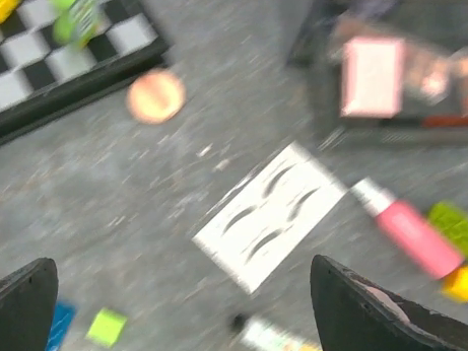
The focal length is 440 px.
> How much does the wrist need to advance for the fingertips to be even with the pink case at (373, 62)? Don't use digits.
thirty-one centimetres
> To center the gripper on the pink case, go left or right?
right
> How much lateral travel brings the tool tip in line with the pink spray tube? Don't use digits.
right by twenty-two centimetres
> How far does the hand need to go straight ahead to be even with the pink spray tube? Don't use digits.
nineteen centimetres
